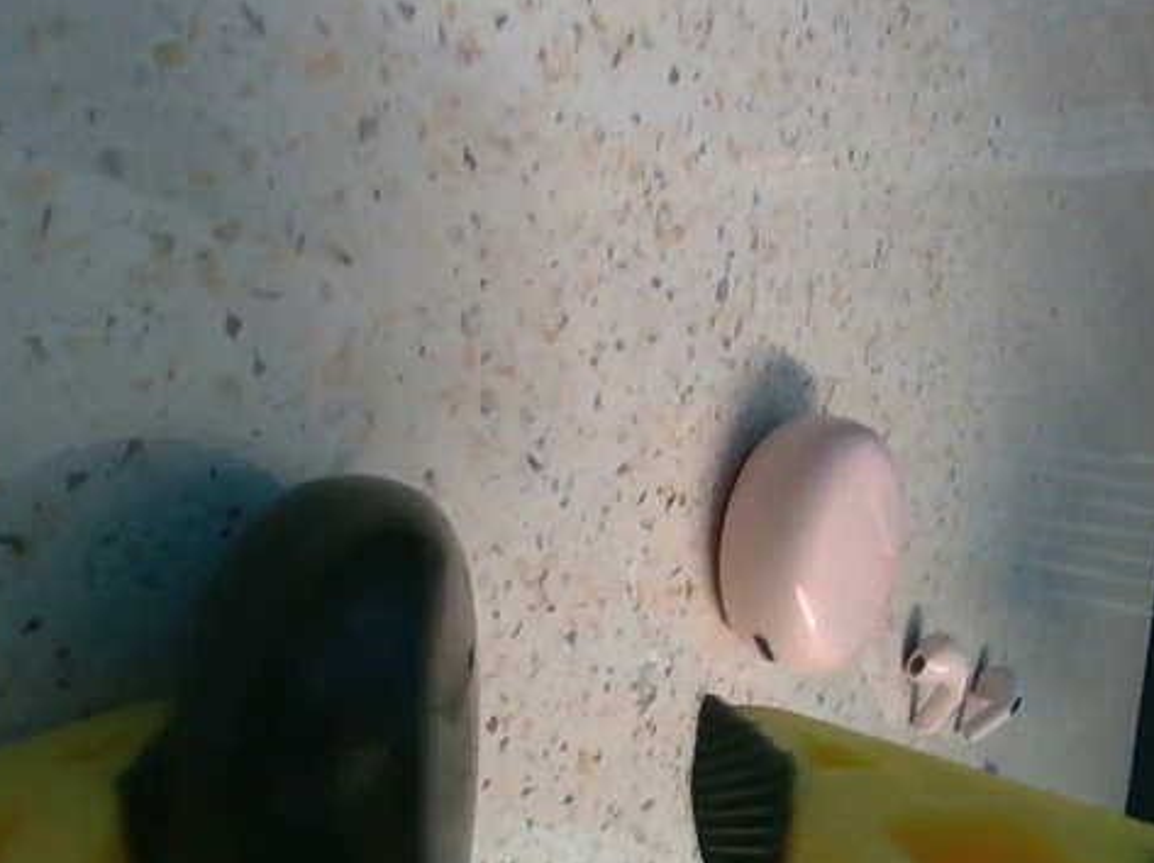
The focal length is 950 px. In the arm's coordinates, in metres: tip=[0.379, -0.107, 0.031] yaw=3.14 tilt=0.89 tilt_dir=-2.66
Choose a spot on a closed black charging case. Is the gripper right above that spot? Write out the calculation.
Closed black charging case: pixel (325, 732)
Where the gripper would land: (454, 752)
Error right in the image ≈ -0.021 m
Error up in the image ≈ 0.011 m
Image right, in the arm's axes = (cos(yaw), sin(yaw)) = (cos(3.14), sin(3.14)) = (-1.000, 0.002)
Image up, in the arm's axes = (-sin(yaw), cos(yaw)) = (-0.002, -1.000)
Move = error right × image right + error up × image up = -0.021 × (-1.000, 0.002) + 0.011 × (-0.002, -1.000) = (0.021, -0.011) m
Target = tip + move = (0.379, -0.107) + (0.021, -0.011) = (0.400, -0.118) m
Length of the move = √(0.021² + (-0.011)²) = 0.024 m
Lined up (within 0.02 m)? 0.024 ≥ 0.02, so no
